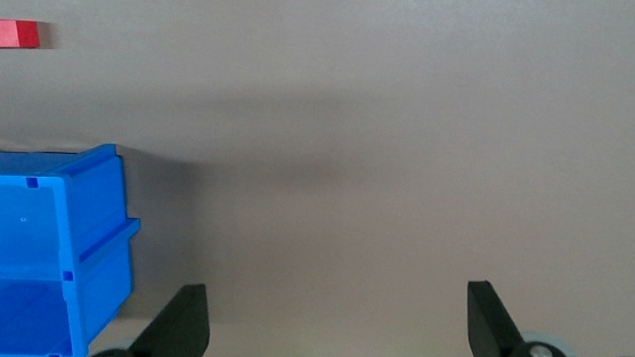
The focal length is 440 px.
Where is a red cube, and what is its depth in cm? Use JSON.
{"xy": [19, 34], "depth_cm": 59.3}
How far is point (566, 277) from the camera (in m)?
0.663
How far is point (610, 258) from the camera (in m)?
0.653
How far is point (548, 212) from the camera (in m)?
0.641
